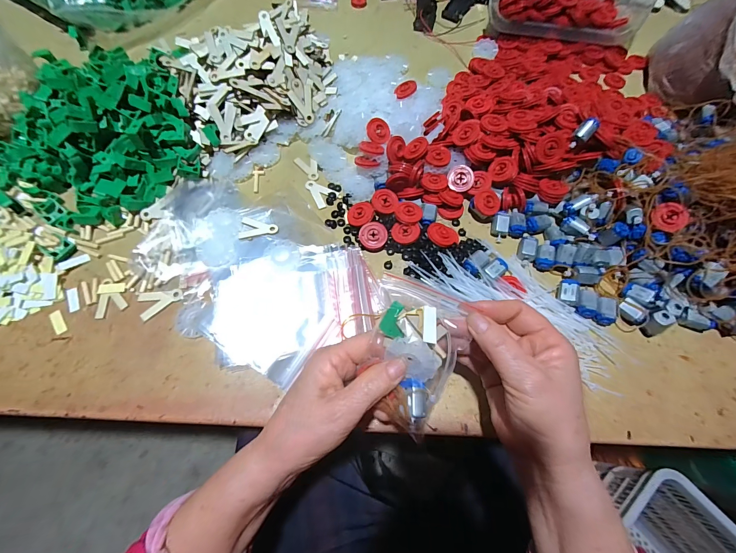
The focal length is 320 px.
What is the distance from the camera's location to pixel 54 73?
0.374m

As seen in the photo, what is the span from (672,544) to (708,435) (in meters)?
0.843

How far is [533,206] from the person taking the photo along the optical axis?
0.386m

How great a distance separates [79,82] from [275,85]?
221 millimetres

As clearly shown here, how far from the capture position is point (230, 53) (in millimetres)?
407

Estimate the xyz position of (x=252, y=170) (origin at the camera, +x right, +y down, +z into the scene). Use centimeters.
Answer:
(-14.9, -13.8, 41.3)

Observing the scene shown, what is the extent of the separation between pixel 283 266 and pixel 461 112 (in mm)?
313

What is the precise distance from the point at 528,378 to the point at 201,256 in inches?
13.41

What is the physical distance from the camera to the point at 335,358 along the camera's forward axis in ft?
0.788

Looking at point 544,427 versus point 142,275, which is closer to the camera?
point 544,427

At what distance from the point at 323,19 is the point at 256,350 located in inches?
22.15

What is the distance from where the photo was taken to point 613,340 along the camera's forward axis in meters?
0.336

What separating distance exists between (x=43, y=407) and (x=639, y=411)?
0.562 meters

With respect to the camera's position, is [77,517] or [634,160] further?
[77,517]

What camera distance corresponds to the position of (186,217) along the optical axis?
37.3 centimetres

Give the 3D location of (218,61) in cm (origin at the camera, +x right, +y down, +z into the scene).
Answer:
(-18.8, -27.1, 40.2)

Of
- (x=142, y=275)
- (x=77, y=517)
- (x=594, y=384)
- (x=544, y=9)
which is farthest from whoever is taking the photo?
(x=77, y=517)

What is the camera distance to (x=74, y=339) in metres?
0.324

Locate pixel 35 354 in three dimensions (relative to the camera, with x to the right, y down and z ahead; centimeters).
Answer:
(-33.0, 7.7, 31.6)

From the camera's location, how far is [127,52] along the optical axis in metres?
0.493

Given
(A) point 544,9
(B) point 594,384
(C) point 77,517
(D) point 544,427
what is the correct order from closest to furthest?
(D) point 544,427, (B) point 594,384, (A) point 544,9, (C) point 77,517

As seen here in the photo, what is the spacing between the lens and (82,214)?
370 millimetres

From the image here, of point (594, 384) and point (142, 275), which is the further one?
point (142, 275)
